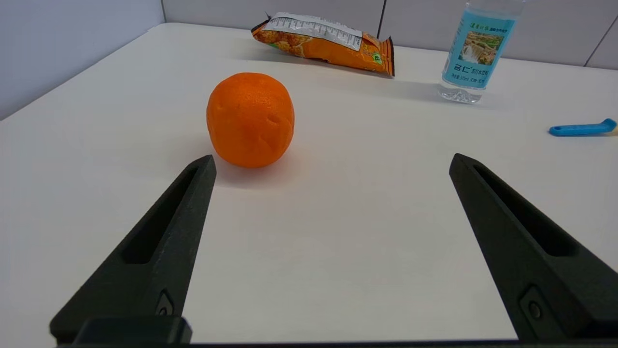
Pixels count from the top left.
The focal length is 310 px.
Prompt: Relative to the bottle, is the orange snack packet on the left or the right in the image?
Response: left

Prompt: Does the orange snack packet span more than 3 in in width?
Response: no

